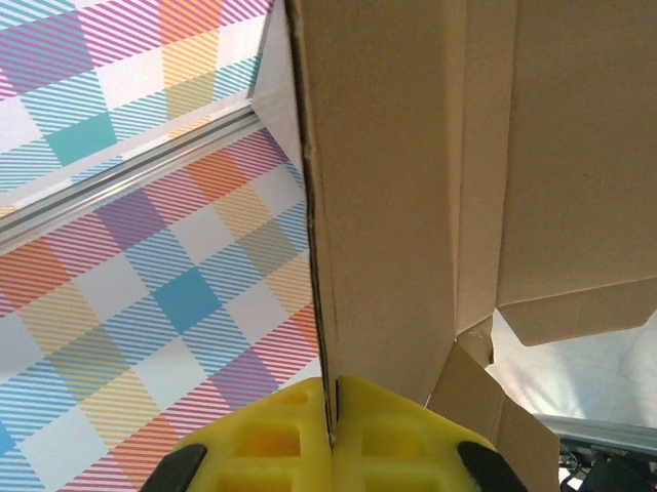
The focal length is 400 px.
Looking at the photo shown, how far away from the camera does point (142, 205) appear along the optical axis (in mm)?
719

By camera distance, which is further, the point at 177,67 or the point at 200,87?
the point at 200,87

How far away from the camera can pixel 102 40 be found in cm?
45.2

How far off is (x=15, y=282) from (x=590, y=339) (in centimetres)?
80.4

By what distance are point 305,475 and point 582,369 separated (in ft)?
1.764

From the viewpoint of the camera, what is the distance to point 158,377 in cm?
65.5

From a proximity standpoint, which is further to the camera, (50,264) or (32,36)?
(50,264)

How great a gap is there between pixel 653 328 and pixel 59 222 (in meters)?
0.815

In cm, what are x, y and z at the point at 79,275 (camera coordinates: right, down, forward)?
(-40.2, 4.6, 65.8)

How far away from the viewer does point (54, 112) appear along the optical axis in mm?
502

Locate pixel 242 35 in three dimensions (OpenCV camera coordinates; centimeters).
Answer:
(-12.1, -31.7, 59.7)

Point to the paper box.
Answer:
[411,205]

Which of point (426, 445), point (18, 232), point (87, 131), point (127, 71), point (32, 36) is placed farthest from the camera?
point (18, 232)

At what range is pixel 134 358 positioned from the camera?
2.137ft

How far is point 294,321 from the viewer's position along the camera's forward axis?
29.47 inches

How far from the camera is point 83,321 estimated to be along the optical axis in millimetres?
643

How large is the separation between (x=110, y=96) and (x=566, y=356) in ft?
2.217

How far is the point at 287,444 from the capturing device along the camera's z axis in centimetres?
7.3
